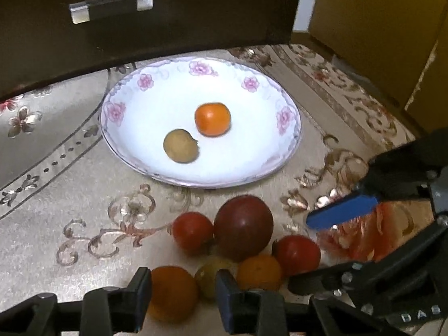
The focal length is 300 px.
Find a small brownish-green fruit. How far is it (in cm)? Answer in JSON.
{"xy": [180, 145], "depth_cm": 23.3}
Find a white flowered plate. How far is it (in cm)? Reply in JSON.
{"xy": [282, 152], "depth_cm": 23.0}
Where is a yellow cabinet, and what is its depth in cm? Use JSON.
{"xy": [382, 7], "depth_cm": 52.8}
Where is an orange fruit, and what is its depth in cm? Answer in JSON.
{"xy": [212, 119], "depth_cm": 25.2}
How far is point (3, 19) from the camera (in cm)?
22.7
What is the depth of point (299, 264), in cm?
18.8
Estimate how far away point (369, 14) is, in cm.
58.1
